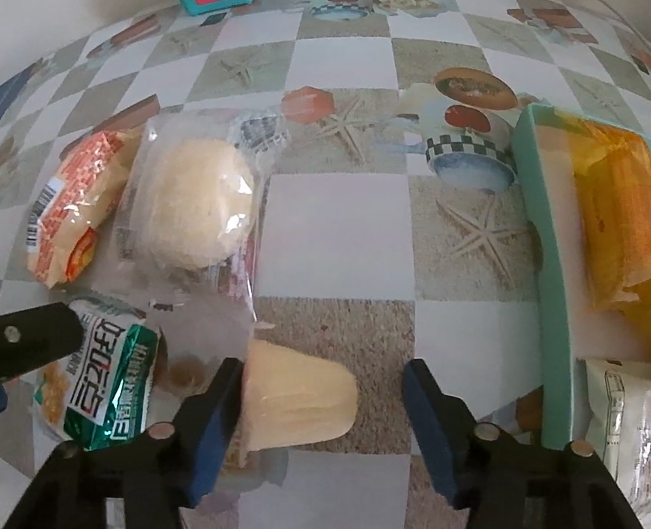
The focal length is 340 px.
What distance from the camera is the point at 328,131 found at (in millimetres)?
170

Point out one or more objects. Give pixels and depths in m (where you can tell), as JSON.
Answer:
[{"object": "tray", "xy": [550, 273], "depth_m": 0.114}, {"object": "white packet", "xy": [634, 417]}, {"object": "pudding cup", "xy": [298, 403], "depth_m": 0.108}, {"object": "yellow bag", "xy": [625, 212]}, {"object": "counter", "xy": [337, 240], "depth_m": 0.147}]

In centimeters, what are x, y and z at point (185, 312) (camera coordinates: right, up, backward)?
(-6.2, -2.1, -14.2)

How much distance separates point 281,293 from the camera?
0.14 m

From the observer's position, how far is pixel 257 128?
176 mm

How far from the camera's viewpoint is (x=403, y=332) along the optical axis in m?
0.13

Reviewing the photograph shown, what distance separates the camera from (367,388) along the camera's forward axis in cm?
12.4

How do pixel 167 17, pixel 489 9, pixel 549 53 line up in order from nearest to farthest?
1. pixel 549 53
2. pixel 489 9
3. pixel 167 17

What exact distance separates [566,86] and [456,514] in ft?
0.88

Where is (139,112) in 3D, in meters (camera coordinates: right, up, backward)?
(-0.130, 0.108, -0.196)

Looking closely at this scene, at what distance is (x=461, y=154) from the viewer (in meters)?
0.16

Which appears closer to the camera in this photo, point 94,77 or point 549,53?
point 549,53

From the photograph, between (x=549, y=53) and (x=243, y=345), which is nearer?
(x=243, y=345)

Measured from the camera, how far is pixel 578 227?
135 millimetres

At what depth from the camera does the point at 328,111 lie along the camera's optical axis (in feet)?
0.57

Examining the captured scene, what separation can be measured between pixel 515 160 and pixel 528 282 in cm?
6.4

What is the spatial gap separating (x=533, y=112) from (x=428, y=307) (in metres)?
0.11

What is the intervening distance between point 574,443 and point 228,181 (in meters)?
0.14
